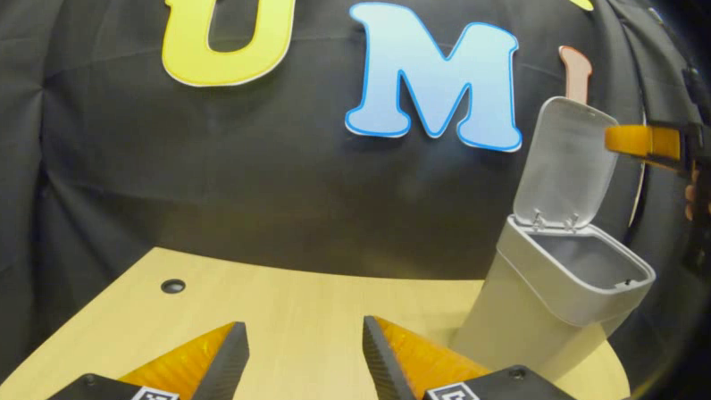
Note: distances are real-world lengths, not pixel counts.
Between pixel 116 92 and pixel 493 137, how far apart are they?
88.2 centimetres

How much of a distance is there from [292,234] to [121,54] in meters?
0.663

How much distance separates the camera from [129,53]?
1.399 feet

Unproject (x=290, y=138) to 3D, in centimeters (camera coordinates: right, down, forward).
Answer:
(-12.6, -14.0, 54.8)

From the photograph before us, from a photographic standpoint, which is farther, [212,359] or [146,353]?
[146,353]

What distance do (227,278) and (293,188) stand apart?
11.07 inches

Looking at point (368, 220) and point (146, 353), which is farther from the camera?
point (368, 220)

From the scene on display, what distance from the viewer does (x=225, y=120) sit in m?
0.520

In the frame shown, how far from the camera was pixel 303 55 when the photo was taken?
1.624 feet

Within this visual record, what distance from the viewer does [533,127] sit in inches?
22.40

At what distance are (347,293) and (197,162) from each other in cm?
46.8

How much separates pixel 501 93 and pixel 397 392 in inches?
26.20

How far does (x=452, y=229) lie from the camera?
655 millimetres

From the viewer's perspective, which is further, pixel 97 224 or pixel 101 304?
pixel 97 224

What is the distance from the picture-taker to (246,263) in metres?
0.640

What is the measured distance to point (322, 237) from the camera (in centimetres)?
63.0

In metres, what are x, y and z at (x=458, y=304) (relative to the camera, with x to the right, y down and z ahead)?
(0.255, 0.277, 0.611)

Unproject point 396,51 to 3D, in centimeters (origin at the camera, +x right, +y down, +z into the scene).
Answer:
(9.5, -33.6, 50.3)

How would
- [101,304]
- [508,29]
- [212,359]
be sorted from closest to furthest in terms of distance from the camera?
[212,359]
[101,304]
[508,29]

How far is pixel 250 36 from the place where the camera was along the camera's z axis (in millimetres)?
466

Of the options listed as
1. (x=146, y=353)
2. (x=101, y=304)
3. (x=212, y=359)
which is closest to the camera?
(x=212, y=359)

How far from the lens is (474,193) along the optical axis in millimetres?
630

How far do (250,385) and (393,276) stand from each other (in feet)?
1.460
